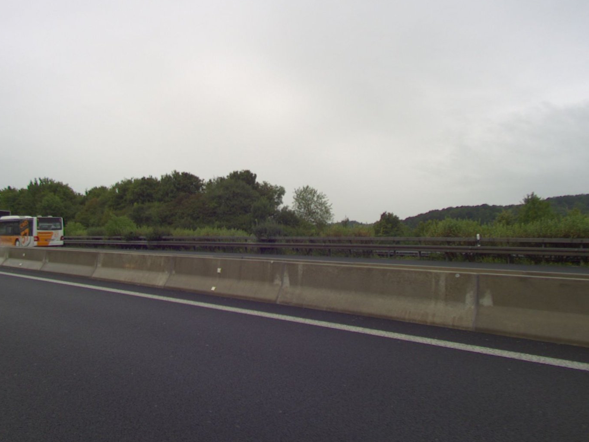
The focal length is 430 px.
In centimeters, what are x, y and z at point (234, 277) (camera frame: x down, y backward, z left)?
(119, -926, 131)

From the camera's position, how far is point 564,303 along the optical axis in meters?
6.01

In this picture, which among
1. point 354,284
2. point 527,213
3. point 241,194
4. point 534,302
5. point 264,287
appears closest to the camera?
point 534,302

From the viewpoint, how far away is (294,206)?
255 ft

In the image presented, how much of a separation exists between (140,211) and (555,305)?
69.5 metres

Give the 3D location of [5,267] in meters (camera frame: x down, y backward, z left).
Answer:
(1.79, -15.97, 11.45)

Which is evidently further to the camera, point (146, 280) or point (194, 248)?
point (194, 248)

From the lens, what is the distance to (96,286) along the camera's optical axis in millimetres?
11094

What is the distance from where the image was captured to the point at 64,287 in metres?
10.8

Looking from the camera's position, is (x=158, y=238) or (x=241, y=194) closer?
(x=158, y=238)

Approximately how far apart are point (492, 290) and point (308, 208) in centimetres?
6993

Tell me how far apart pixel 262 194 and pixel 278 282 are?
65555 millimetres

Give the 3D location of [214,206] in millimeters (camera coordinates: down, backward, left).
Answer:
(-2196, -65742, 12398)

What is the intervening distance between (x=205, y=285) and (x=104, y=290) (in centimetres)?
276

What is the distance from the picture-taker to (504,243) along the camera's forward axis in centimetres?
2192

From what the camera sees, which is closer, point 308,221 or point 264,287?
point 264,287

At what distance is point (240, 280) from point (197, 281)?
4.44 feet

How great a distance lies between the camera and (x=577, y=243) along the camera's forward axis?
781 inches

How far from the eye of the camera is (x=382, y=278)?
24.3 feet

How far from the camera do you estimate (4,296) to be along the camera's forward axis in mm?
9260

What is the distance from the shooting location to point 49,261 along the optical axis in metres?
14.2

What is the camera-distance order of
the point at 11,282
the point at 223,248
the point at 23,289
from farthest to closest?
the point at 223,248, the point at 11,282, the point at 23,289

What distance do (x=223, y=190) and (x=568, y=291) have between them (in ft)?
212
